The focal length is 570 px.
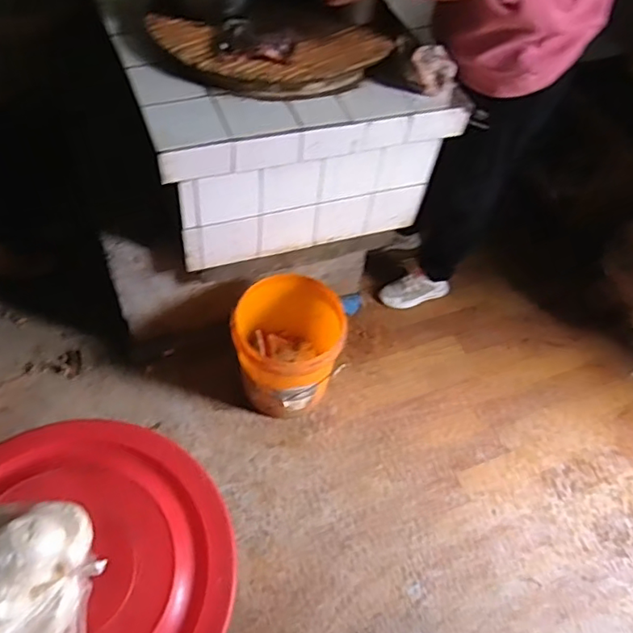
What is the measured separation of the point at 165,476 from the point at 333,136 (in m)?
0.783

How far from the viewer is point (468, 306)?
6.551ft

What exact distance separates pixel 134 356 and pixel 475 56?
48.50 inches

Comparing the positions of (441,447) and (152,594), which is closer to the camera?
(152,594)

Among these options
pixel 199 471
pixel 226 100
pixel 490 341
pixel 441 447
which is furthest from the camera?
pixel 490 341

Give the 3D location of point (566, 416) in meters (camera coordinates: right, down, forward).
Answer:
(0.762, 0.308, 1.772)

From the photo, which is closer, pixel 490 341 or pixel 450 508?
pixel 450 508

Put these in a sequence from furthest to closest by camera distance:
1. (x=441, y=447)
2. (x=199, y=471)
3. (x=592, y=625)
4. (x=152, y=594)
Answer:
(x=441, y=447) > (x=592, y=625) > (x=199, y=471) > (x=152, y=594)

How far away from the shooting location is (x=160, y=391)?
166.8 cm

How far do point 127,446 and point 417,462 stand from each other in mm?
901

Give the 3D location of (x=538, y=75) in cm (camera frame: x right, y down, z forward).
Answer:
(48.6, -53.0, 131.1)

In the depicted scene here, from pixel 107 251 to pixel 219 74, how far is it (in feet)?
1.641

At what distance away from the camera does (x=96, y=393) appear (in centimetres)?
163.5

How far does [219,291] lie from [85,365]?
0.471 meters

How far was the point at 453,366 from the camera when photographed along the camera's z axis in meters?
1.869

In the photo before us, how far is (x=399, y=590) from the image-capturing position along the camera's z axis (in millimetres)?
1406

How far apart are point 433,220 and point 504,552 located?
3.358ft

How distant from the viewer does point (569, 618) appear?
1409 millimetres

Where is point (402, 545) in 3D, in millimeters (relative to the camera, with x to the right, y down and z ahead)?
(223, 599, 1472)

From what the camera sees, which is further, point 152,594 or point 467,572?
point 467,572

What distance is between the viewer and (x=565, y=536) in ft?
5.023

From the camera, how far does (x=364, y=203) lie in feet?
4.875

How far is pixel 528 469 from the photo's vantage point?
1634 mm
